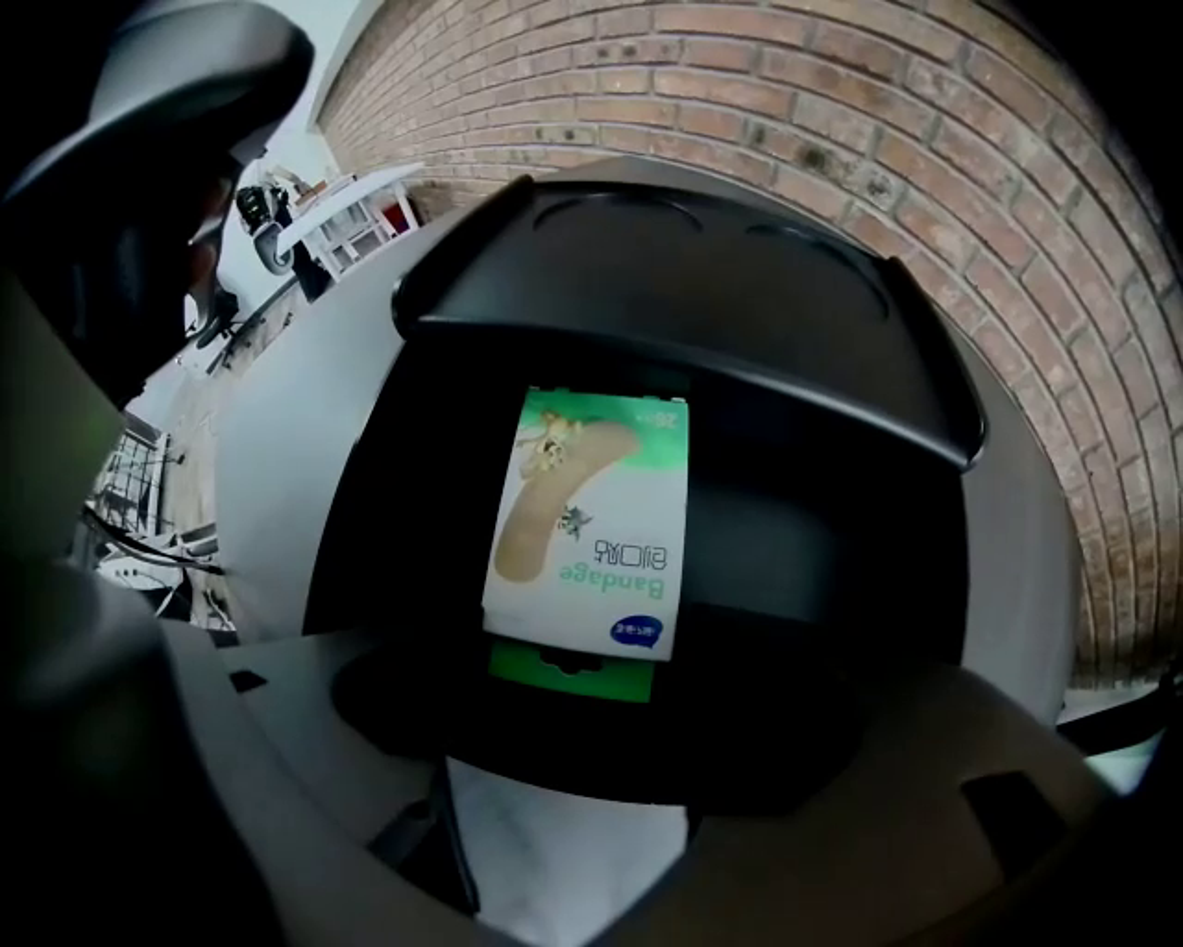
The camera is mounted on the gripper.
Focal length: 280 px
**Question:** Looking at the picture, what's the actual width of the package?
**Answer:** 2.4 in.

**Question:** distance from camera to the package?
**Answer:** 3.3 in.

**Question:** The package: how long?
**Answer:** 3.3 in.

